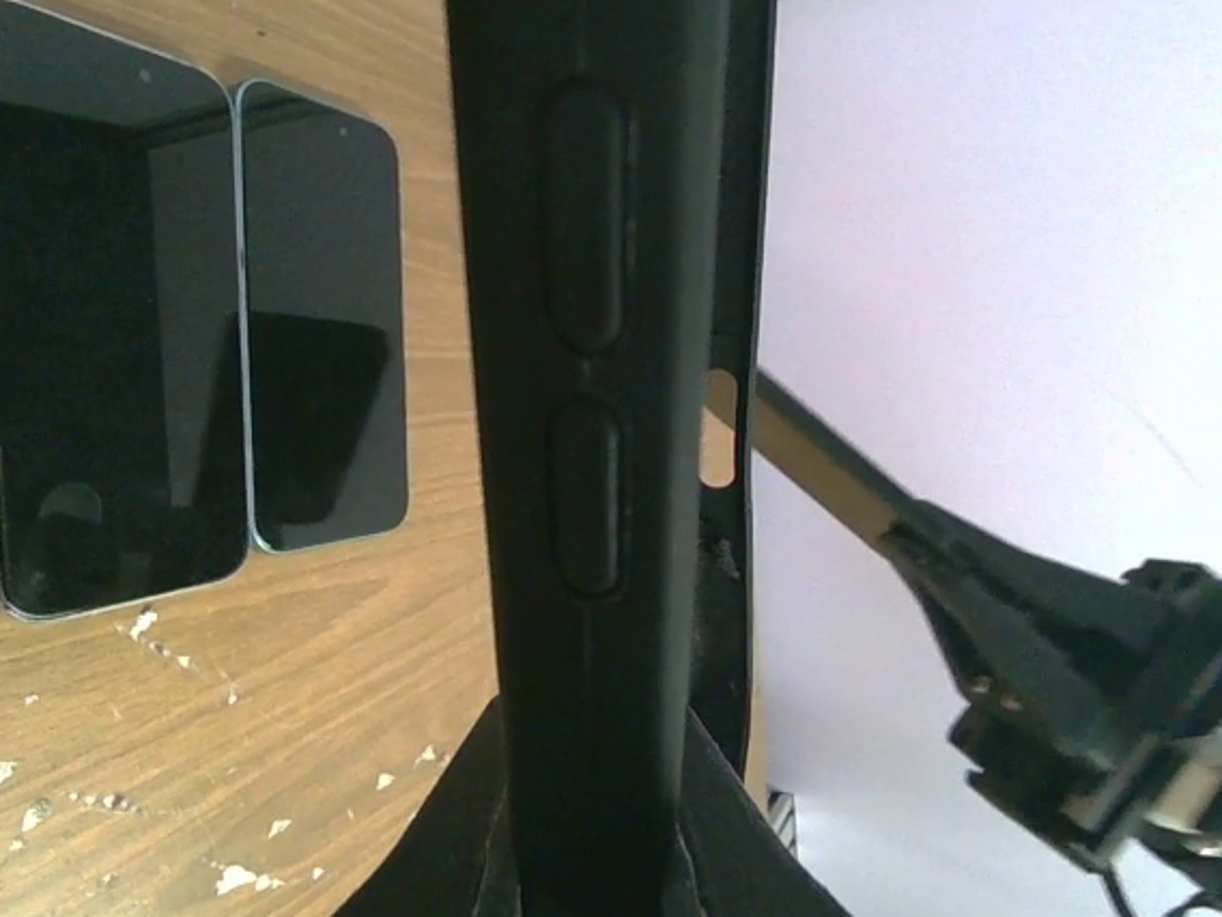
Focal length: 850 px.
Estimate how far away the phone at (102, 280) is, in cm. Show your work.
Physical span ≈ 14.5 cm
Edges: (88, 27), (121, 603)
Span in pixels = √((121 − 88)² + (603 − 27)²) = 577 px
Distance from the camera = focal length × physical span ÷ span in pixels = 850 × 14.5 ÷ 577 = 21.4 cm
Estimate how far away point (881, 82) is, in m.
0.677
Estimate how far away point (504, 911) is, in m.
0.065
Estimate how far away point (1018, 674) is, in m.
0.252
